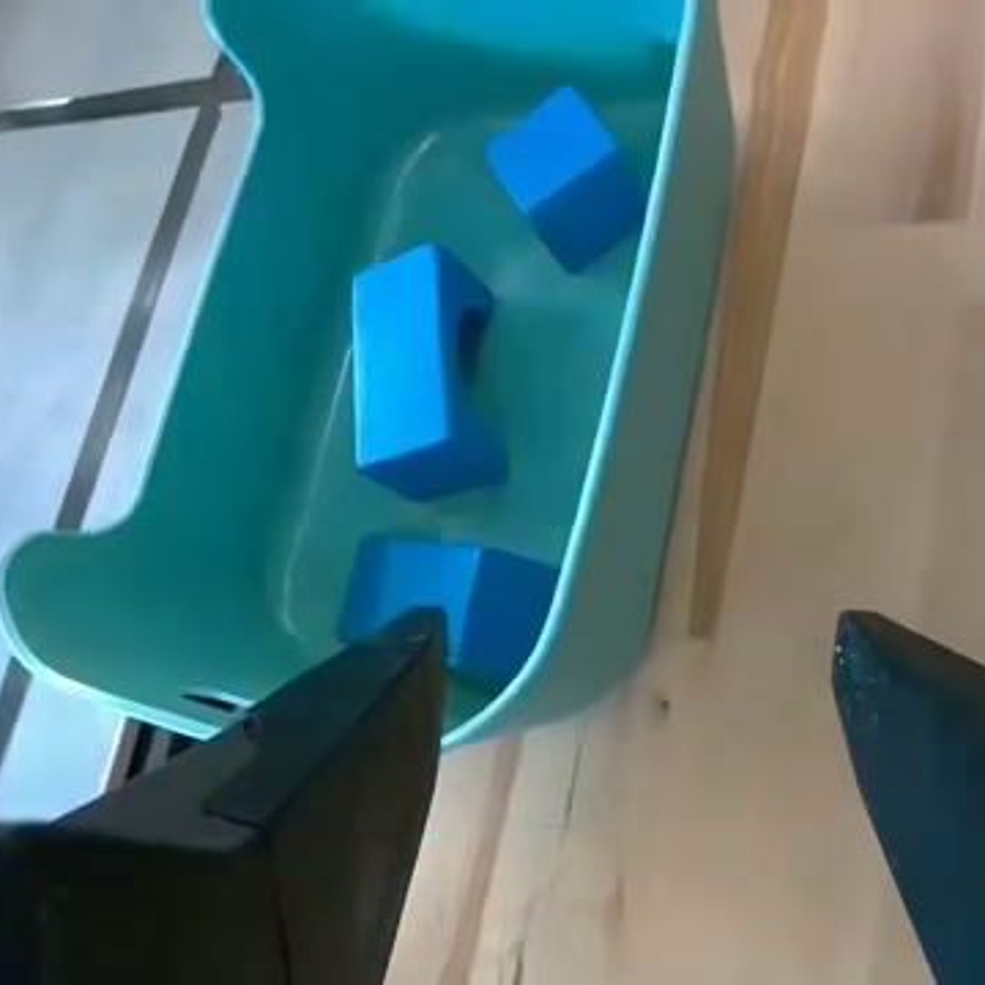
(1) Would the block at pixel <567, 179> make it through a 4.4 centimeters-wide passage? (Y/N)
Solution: Y
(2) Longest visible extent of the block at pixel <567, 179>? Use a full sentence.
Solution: The real-world length of the block at pixel <567, 179> comes to approximately 4.0 centimeters.
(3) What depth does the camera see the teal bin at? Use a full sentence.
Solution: Along the camera's viewing axis, the teal bin is 22.5 centimeters out.
